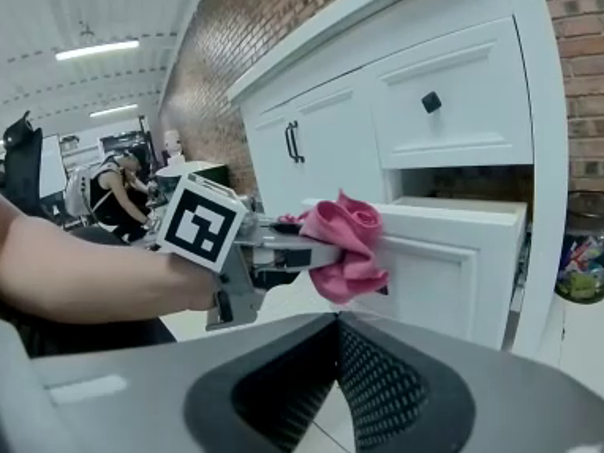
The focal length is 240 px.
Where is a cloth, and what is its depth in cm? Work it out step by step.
Pixel: (342, 245)
Edge pixels: (324, 201), (366, 293)
Apparent span = sqrt((366 - 324)^2 + (293 - 201)^2) = 101 px
True span ≈ 11.6 cm
Distance from the camera = focal length * true span / apparent span = 240 * 11.6 / 101 = 27.6 cm
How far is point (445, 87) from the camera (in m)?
0.36
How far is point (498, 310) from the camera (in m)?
0.20
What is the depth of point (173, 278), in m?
0.20
